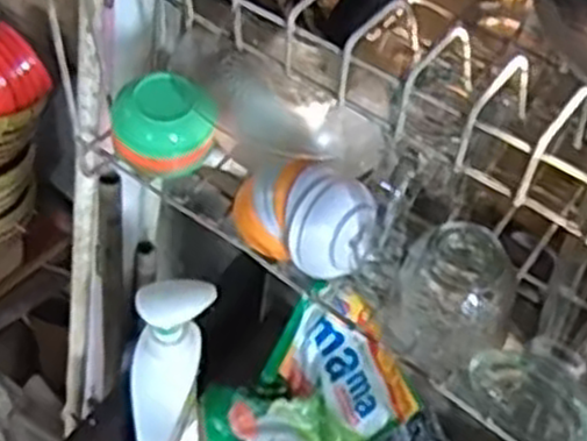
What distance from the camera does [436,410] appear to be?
843 millimetres

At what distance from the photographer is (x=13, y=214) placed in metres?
1.110

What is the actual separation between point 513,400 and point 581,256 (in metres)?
0.099

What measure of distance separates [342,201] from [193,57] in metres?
0.190

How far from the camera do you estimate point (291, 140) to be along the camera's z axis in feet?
2.179

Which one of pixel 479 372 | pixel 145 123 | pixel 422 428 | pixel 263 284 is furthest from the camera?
pixel 263 284

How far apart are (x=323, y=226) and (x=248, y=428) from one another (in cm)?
30.4

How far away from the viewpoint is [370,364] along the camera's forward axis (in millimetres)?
815

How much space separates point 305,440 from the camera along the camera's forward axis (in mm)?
831

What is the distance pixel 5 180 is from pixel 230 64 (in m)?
0.532

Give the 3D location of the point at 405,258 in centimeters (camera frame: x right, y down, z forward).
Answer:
(7.1, 2.4, 58.0)

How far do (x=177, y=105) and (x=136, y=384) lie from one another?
0.775 feet

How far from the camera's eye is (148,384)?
726mm

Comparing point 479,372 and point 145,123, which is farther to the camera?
point 145,123

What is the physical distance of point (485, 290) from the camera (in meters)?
0.557

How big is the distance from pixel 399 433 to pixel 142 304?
0.277m

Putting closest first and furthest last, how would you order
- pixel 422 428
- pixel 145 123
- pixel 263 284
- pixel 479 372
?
pixel 479 372 → pixel 145 123 → pixel 422 428 → pixel 263 284

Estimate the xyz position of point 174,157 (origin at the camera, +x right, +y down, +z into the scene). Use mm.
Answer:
(-89, -47, 651)

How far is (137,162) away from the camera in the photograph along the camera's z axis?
65.3 centimetres

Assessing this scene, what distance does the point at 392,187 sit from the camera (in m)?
0.552

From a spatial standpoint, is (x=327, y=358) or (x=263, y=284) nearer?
(x=327, y=358)

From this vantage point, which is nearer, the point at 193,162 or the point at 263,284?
the point at 193,162

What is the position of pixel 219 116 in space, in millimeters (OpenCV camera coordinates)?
(-57, -79, 665)
